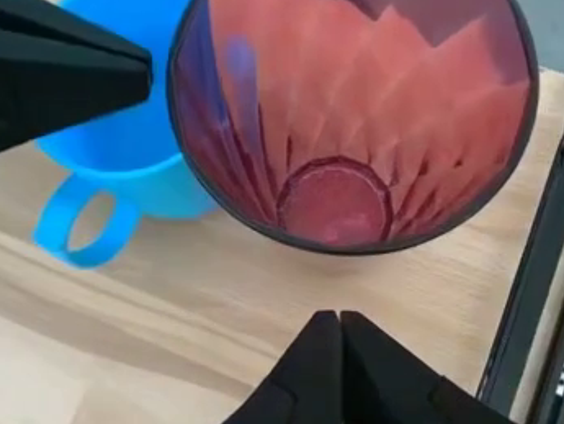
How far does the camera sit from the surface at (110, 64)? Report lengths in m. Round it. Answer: approximately 0.15 meters
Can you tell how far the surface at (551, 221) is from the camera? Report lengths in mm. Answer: approximately 248 millimeters
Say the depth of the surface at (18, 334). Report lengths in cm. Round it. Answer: approximately 43 centimeters
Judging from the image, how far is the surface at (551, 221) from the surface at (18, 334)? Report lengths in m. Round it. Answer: approximately 0.40 meters
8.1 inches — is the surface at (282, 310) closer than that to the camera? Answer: no
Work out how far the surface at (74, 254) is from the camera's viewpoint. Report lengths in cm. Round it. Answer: approximately 24 centimeters
